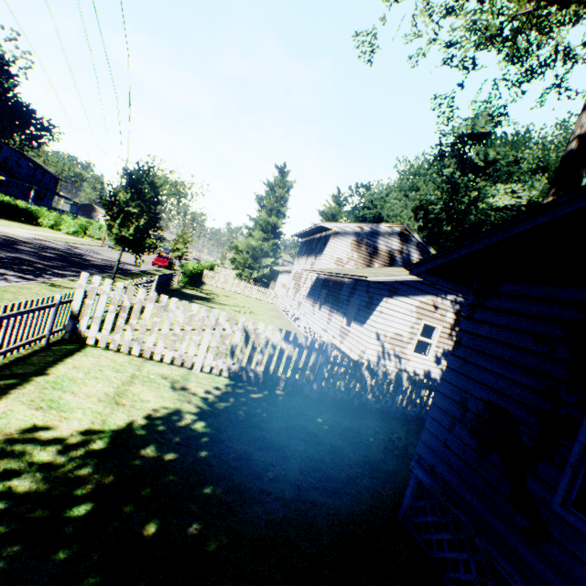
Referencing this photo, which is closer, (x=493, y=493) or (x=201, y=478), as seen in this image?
(x=493, y=493)

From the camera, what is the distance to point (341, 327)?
1546 centimetres

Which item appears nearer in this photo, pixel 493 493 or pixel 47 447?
pixel 493 493

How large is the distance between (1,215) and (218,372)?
4473cm

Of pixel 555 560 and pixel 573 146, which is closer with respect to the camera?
pixel 555 560

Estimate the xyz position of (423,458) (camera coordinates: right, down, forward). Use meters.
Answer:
(2.27, 2.87, 5.09)

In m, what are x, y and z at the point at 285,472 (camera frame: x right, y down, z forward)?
(-0.15, 3.37, 5.48)

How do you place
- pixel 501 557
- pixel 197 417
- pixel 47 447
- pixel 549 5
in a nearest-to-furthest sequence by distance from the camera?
pixel 501 557 < pixel 47 447 < pixel 197 417 < pixel 549 5

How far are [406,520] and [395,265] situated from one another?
20034mm

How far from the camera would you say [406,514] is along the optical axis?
5.17 m

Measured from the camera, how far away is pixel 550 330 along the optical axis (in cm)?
380

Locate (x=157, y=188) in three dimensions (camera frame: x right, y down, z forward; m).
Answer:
(-7.71, -5.99, 16.73)

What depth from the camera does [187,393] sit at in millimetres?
7262

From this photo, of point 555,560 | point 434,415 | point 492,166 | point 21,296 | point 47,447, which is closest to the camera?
point 555,560

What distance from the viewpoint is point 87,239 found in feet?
134

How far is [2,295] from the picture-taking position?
9461 millimetres

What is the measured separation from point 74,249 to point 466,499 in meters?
32.6

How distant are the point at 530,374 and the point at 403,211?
36.4 m

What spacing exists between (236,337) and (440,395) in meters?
5.66

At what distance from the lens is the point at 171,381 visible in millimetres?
7617

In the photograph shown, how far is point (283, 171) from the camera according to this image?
59875mm

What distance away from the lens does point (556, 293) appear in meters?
3.87

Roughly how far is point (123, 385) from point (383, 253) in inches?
797
